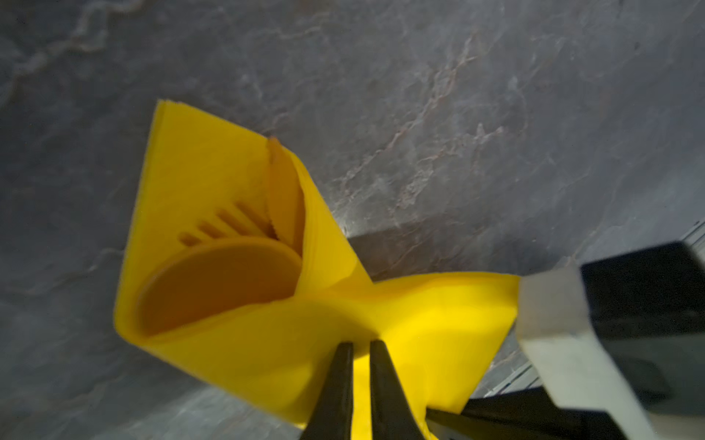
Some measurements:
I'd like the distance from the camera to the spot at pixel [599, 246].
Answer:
Roughly 207 mm from the viewpoint.
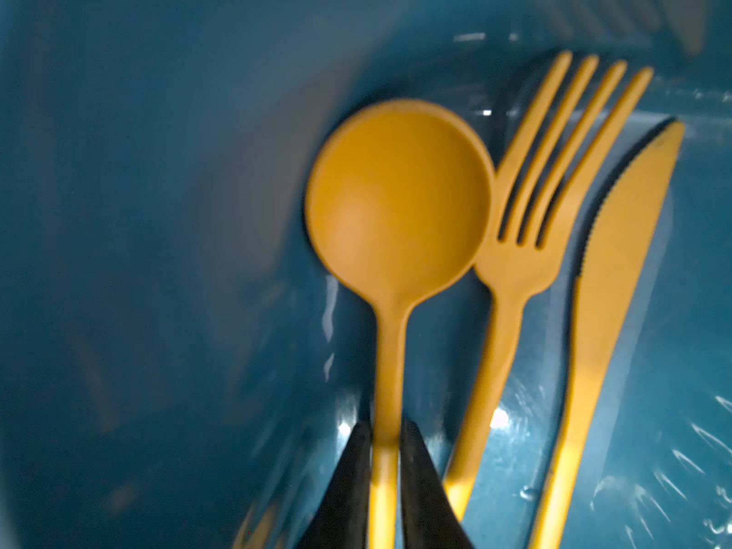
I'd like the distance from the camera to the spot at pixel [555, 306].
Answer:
Roughly 81 mm from the viewpoint.
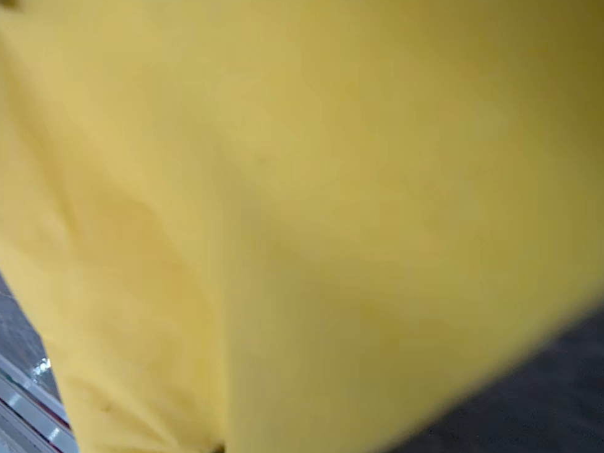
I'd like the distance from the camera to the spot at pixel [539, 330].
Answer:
Roughly 56 mm from the viewpoint.
